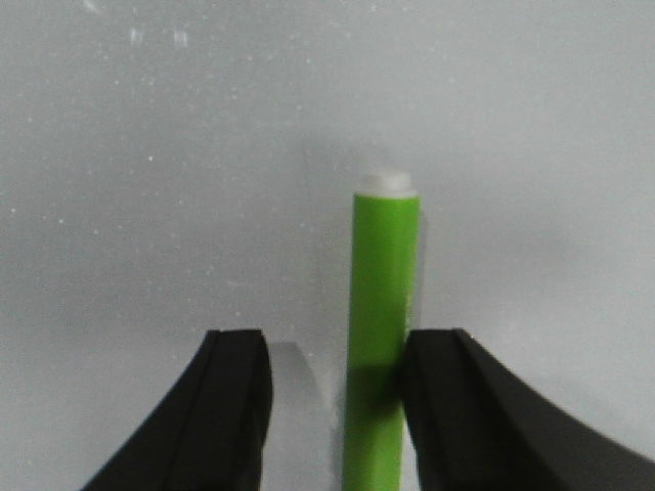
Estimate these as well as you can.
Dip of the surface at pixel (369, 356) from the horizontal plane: 19°
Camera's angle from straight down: 10°
